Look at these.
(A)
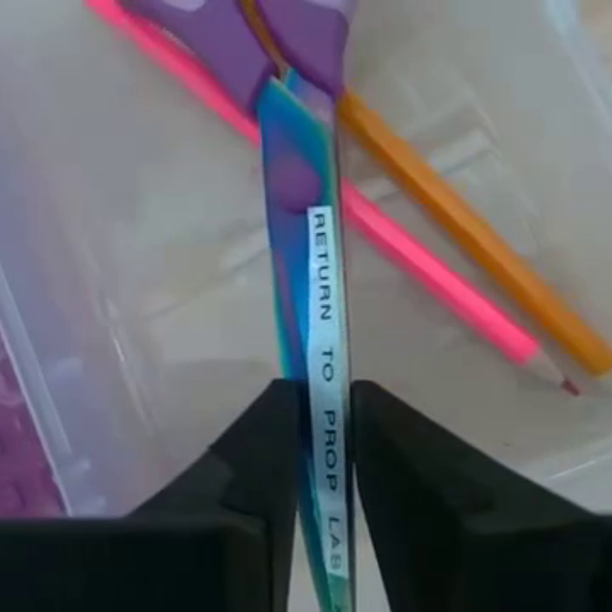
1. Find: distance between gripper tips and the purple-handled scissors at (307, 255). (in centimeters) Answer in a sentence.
Measured at the fingertips, my distance to the purple-handled scissors at (307, 255) is 3.0 cm.
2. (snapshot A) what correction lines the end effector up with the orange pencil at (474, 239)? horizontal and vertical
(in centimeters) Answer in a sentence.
Before approaching the orange pencil at (474, 239), the arm must first move 3.9 cm right and 2.6 cm up.
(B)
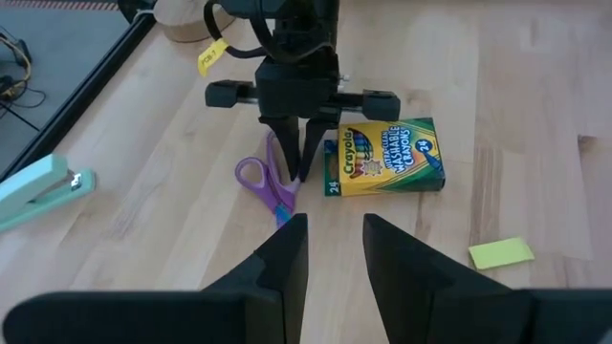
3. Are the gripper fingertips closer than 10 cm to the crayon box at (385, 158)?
nope
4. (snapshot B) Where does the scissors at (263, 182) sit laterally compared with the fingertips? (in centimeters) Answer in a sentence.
Laterally, the scissors at (263, 182) lie away from the gripper tips by 6.0 cm left.
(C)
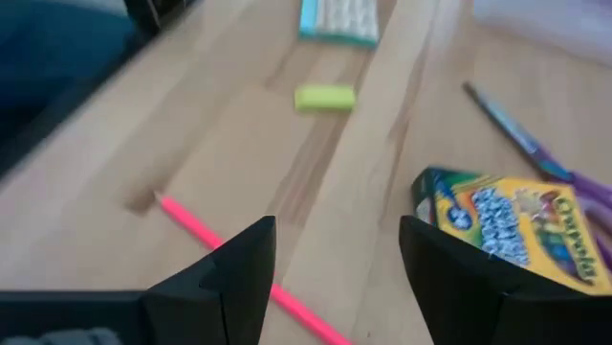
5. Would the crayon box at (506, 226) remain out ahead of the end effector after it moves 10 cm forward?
nope
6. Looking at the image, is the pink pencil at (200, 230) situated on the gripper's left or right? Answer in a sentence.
In this image, the pink pencil at (200, 230) sits on the gripper's left.
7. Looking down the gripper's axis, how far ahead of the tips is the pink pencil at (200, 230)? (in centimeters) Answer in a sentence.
The forward offset of the pink pencil at (200, 230) from the gripper's fingertips along the tool axis is 6.9 cm.
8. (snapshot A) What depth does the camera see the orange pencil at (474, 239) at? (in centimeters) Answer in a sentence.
In camera coordinates, the orange pencil at (474, 239) has a depth of 13.6 cm.
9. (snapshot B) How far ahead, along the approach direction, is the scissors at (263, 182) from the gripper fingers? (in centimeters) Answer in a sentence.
Along the tool axis, the scissors at (263, 182) sit beyond the tool tip by 21.6 cm.
